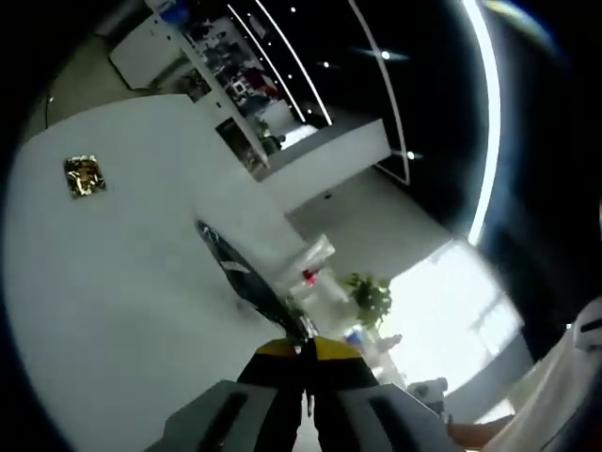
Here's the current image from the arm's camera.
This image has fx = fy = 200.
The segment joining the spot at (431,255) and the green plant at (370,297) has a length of 191 centimeters.
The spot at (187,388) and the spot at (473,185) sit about 286 centimeters from each other.
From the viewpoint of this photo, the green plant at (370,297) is 111 centimeters away.
